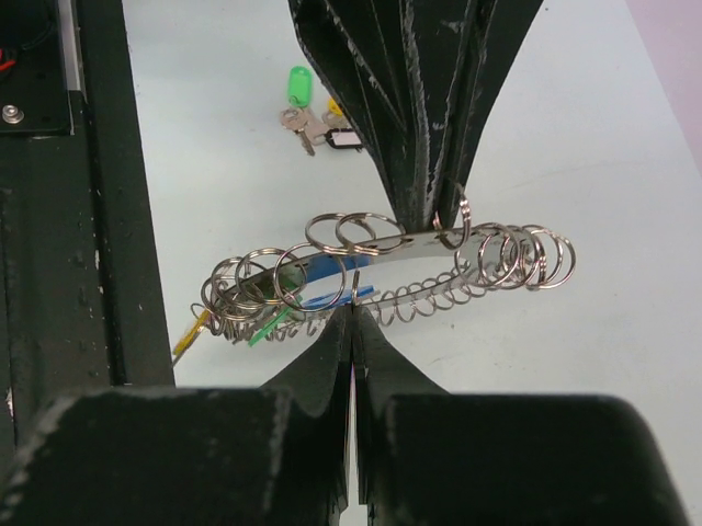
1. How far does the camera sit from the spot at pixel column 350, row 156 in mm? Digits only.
427
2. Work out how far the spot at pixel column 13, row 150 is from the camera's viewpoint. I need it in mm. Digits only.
333
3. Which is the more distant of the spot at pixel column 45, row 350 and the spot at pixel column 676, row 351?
spot at pixel column 676, row 351
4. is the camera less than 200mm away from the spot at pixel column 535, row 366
No
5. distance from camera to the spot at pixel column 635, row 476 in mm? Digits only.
30
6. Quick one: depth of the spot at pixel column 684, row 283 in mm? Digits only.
510
